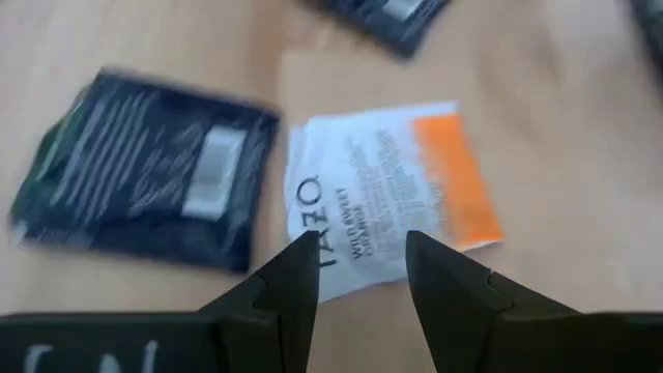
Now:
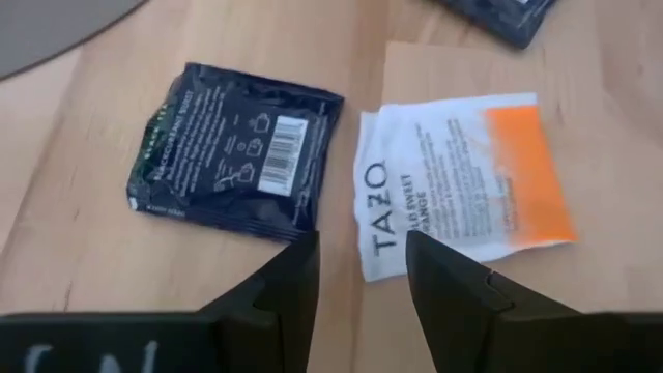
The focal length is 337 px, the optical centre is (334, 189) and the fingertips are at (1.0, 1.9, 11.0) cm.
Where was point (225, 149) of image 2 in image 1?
[144, 168]
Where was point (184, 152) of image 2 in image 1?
[92, 172]
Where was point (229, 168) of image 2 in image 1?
[149, 188]
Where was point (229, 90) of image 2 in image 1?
[150, 104]
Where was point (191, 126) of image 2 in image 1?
[101, 143]
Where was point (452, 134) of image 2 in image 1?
[382, 144]
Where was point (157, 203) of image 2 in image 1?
[55, 230]
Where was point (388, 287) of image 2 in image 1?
[330, 308]
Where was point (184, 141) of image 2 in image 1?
[92, 159]
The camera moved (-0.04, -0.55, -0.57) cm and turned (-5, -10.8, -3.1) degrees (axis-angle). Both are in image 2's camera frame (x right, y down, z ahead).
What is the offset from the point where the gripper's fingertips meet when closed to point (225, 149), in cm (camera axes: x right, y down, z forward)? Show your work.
Match in image 1: (144, 168)
Lens distortion: small
Corrected for the turn = (144, 168) rotated by (5, 10.8, 3.1) degrees = (221, 133)
Shift in y = 133 − 149 = -16 px
Pixels from centre = 133 − 189 = -56 px
Depth = (focal length × move down − pixels from centre × move ahead) / shift = (337 × (-0.55) − (-56) × (-0.57)) / (-16) = (-185.35 − 31.92) / (-16) = -217.27 / (-16) = 13.6 cm
Right of the camera = (x − centre x) × depth / focal length = (225 − 334) × 13.6 / 337 = -4.4 cm
Down from the camera = (y − centre y) × depth / focal length = (149 − 189) × 13.6 / 337 = -1.6 cm
From the fingertips = (right, down, depth) − fingertips = (-4.4, -1.6, 13.6) − (1.0, 1.9, 11.0) = (-5.4, -3.5, 2.6) cm
If I closed now, would that point be between the fingertips? no
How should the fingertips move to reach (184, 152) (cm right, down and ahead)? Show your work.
Match in image 1: (92, 172)
Lens distortion: small
Corrected for the turn = (92, 172) rotated by (5, 10.8, 3.1) degrees = (178, 135)
Shift in y = 135 − 152 = -17 px
Pixels from centre = 135 − 189 = -54 px
Depth = (focal length × move down − pixels from centre × move ahead) / shift = (337 × (-0.55) − (-54) × (-0.57)) / (-17) = (-185.35 − 30.78) / (-17) = -216.13 / (-17) = 12.7 cm
Right of the camera = (x − centre x) × depth / focal length = (184 − 334) × 12.7 / 337 = -5.7 cm
Down from the camera = (y − centre y) × depth / focal length = (152 − 189) × 12.7 / 337 = -1.4 cm
From the fingertips = (right, down, depth) − fingertips = (-5.7, -1.4, 12.7) − (1.0, 1.9, 11.0) = (-6.7, -3.3, 1.7) cm
If I closed now, would that point be between the fingertips? no
